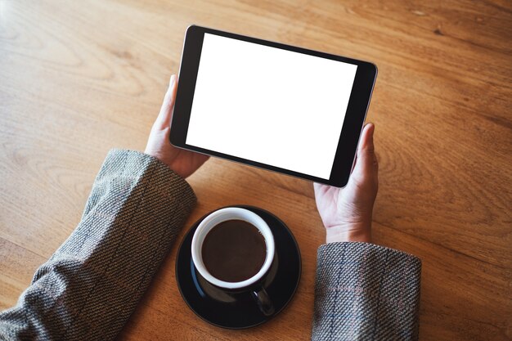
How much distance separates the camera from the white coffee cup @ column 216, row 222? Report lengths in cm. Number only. 55.8
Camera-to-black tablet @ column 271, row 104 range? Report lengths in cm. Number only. 58.2
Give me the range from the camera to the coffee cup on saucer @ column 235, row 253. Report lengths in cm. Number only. 56.0
